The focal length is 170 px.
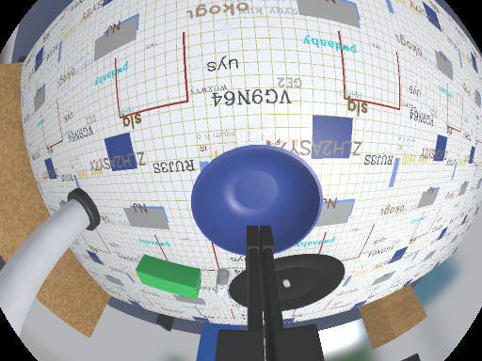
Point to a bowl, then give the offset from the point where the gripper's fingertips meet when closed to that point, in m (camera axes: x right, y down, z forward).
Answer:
(256,197), offset (0.007, -0.021, 0.086)

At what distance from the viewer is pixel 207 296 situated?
1.051 ft

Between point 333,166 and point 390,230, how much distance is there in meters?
0.21

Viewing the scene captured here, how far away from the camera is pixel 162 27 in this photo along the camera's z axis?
120 mm

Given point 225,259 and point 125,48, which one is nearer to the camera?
point 125,48

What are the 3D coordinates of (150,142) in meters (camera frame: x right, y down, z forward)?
(-0.107, -0.046, 0.179)

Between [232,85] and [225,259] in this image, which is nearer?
[232,85]

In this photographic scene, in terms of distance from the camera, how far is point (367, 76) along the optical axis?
0.430 ft

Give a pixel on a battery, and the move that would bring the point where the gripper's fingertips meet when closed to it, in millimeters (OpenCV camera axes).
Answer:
(222, 281), offset (-43, 132, 140)

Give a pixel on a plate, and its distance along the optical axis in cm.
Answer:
(301, 277), 26.8 cm

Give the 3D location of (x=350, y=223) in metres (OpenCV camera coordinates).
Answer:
(0.168, 0.065, 0.216)

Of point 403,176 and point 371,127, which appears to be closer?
point 371,127

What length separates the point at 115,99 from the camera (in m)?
0.16

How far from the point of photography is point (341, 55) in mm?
126

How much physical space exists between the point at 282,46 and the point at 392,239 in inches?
15.12

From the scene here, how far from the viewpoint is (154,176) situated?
7.81 inches

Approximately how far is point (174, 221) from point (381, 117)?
1.030 ft

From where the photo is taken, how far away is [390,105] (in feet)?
0.46

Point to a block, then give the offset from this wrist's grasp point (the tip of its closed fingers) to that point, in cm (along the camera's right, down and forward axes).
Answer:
(169, 277), offset (-13.4, 12.6, 12.9)

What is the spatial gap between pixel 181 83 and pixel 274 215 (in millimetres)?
185

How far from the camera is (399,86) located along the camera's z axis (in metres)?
0.13
